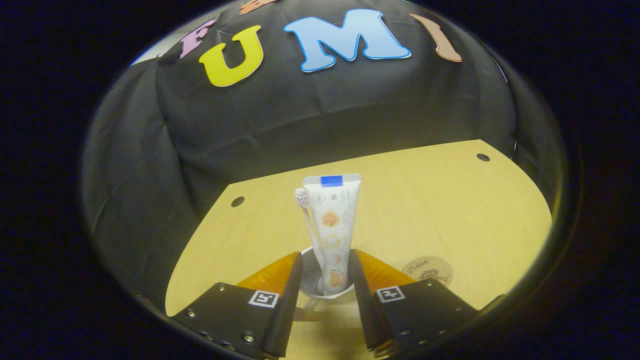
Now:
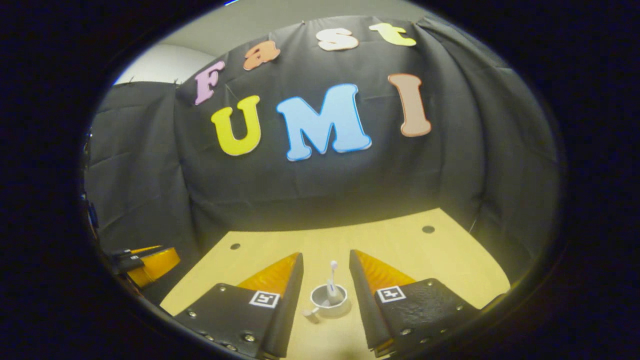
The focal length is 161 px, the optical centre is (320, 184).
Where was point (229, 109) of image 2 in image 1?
[221, 45]
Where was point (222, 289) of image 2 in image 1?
on the gripper
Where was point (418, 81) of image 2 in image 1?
out of view
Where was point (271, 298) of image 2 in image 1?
on the gripper
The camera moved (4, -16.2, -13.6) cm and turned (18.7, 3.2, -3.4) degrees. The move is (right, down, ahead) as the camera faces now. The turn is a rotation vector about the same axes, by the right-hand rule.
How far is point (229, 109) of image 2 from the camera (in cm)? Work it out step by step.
In image 1: (221, 45)
Lens distortion: too large to triangulate
Depth ≈ 57.4 cm
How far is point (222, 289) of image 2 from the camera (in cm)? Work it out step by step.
In image 1: it moves with the camera, so can't triangulate
Depth ≈ 6.2 cm
